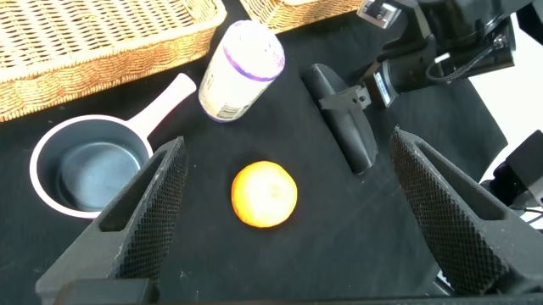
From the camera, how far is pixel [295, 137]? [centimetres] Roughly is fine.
38 centimetres

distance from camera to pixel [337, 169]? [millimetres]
401 millimetres

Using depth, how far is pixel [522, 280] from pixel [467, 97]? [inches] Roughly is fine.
29 inches

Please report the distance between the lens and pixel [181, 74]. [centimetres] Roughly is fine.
27 centimetres

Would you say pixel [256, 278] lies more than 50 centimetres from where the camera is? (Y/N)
N

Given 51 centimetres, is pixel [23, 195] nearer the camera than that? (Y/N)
Y

